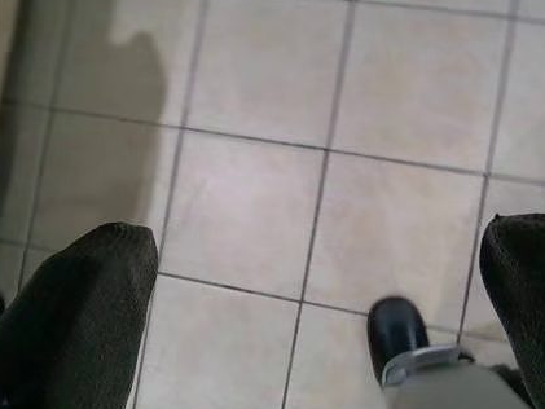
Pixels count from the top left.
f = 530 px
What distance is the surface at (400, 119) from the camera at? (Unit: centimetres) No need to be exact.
66 cm

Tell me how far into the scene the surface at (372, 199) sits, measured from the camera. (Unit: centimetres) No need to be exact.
67 cm

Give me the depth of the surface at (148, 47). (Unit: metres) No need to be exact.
0.73 m

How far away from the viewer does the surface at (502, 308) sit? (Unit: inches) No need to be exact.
4 in

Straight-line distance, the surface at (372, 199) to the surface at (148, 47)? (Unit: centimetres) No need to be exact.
38 cm

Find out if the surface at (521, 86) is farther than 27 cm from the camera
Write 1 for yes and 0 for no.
1

